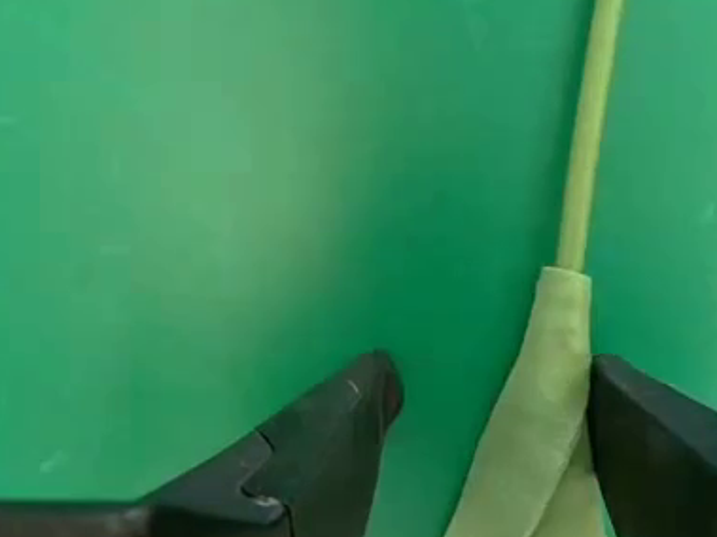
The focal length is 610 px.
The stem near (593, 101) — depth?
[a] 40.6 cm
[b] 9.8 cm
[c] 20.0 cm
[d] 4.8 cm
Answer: b
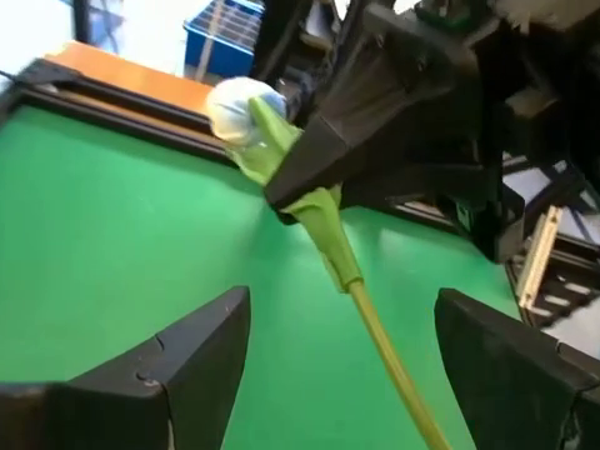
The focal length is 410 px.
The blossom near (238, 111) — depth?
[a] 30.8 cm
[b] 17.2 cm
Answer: b
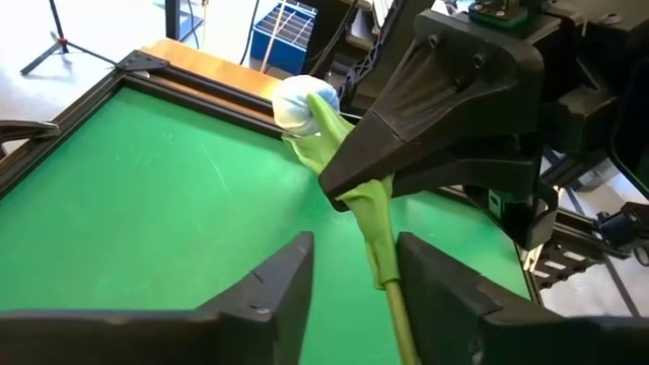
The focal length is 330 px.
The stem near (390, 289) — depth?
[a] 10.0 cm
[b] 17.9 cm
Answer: a
